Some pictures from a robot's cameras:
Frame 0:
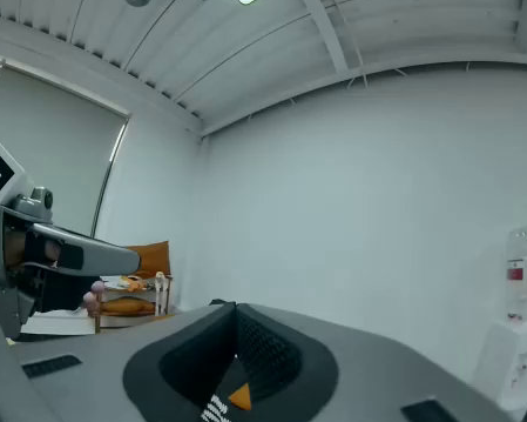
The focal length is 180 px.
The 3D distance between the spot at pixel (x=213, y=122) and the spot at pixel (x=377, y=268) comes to 236cm.
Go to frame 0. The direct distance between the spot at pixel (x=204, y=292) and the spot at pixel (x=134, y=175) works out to 147cm.
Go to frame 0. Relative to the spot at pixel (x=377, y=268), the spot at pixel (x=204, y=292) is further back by 66cm.
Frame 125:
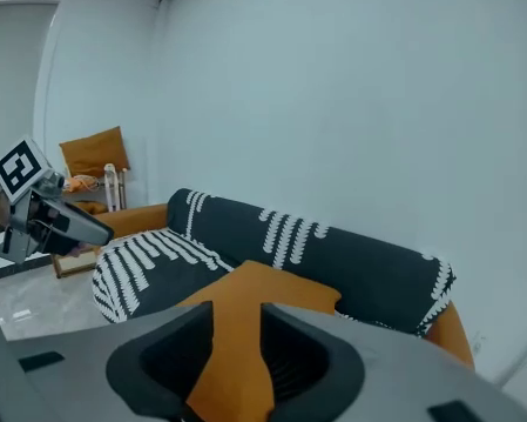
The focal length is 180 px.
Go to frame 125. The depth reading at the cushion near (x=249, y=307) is 45cm.
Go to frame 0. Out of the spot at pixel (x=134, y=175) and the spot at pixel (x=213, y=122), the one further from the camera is the spot at pixel (x=213, y=122).
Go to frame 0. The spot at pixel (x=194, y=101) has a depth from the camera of 196cm.
